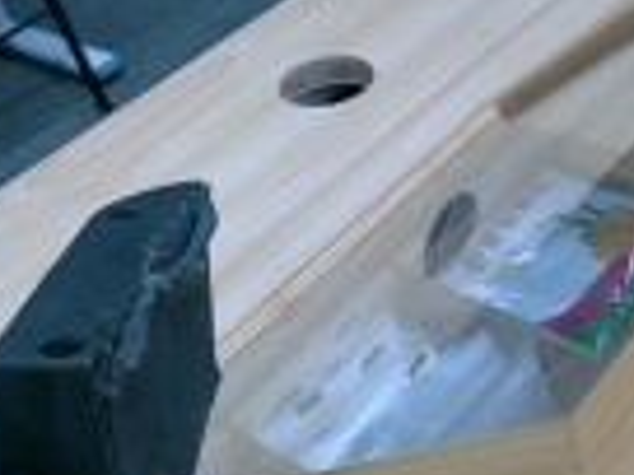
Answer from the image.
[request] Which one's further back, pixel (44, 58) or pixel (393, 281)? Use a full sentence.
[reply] Measured from the camera, the farther of pixel (44, 58) and pixel (393, 281) is pixel (44, 58).
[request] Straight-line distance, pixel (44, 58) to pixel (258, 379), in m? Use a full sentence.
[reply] In the real scene, pixel (44, 58) and pixel (258, 379) are separated by 1.95 metres, point to point.
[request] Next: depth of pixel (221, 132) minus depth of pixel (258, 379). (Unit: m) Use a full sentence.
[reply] Pixel (221, 132) is farther from the camera than pixel (258, 379) by 0.24 metres.
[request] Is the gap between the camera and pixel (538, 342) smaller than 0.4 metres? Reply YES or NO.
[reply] YES
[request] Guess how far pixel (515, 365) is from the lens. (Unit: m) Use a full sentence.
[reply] Seen from the camera, pixel (515, 365) lies at a depth of 0.26 metres.
